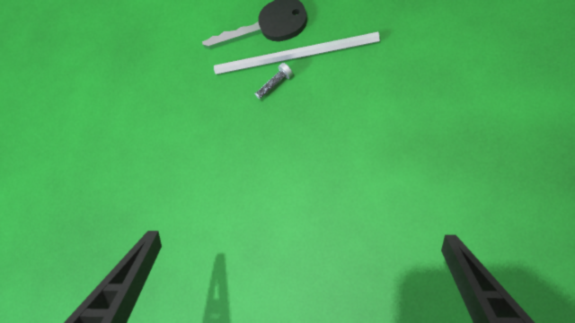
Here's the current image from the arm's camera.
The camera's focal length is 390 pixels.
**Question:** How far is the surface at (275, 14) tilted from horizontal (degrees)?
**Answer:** About 0°.

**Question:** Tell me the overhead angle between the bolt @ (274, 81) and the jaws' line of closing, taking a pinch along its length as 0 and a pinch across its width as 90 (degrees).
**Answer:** About 44°.

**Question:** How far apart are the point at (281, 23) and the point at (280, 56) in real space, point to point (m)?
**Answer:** About 0.02 m.

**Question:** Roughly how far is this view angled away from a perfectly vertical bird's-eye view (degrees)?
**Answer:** About 26°.

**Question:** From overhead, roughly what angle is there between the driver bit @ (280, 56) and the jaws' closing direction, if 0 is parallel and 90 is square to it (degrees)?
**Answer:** About 6°.

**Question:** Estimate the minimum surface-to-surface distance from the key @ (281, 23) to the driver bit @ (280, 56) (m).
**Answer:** About 0.01 m.

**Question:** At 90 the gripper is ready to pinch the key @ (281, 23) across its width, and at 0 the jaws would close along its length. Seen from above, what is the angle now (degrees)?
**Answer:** About 22°.

